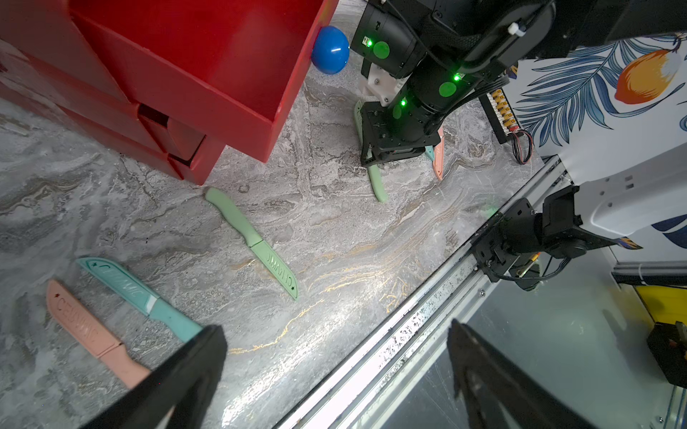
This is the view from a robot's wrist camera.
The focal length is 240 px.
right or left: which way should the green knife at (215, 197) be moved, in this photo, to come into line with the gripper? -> Right.
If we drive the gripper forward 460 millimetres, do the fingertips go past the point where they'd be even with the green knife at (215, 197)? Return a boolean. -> True
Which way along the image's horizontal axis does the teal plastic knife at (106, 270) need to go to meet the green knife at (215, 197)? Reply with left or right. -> Right.
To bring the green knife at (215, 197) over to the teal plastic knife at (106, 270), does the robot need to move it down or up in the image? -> Down.
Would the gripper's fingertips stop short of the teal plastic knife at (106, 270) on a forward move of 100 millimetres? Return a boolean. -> True
